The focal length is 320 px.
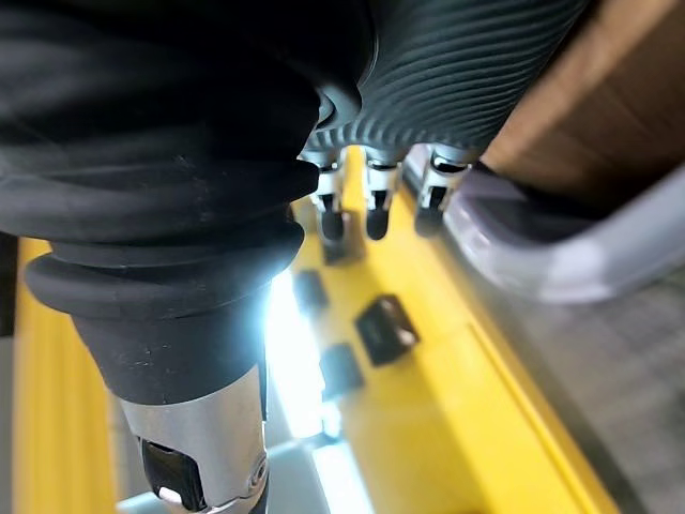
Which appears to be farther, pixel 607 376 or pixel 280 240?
pixel 607 376

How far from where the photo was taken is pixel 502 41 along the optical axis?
0.209 ft

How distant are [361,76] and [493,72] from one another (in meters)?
0.03

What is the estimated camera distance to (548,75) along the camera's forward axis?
0.15m

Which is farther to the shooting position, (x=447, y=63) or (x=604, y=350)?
(x=604, y=350)

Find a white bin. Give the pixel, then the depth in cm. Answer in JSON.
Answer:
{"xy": [534, 268], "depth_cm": 17.7}

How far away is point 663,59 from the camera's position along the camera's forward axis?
0.15 meters

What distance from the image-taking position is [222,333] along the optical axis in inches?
2.86

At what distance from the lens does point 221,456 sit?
0.287ft

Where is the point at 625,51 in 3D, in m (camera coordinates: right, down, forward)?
(0.137, -0.103, 0.148)

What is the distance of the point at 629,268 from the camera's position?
0.490ft

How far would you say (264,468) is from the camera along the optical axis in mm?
106

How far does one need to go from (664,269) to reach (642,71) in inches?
4.02

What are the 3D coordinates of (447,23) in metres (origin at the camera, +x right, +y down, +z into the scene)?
(0.021, -0.046, 0.060)

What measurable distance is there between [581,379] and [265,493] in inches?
25.83

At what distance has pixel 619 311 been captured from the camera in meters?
0.53

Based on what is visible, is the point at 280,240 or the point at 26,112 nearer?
the point at 26,112

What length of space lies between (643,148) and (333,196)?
204 millimetres
